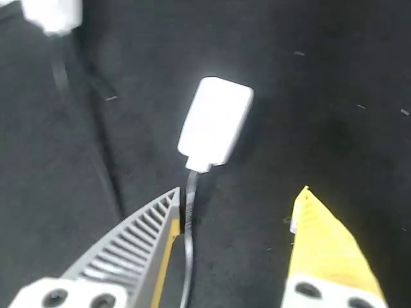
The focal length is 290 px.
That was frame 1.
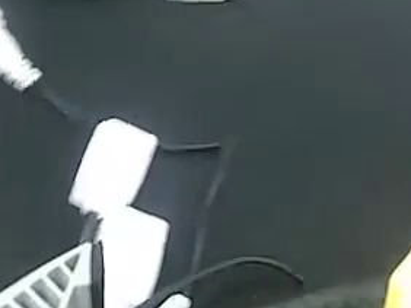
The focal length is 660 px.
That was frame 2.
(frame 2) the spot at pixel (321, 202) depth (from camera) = 0.422 m
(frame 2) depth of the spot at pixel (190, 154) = 0.401 m
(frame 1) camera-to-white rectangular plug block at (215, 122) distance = 0.173 m
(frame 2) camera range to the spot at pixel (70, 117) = 0.380 m
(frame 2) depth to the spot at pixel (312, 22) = 0.538 m
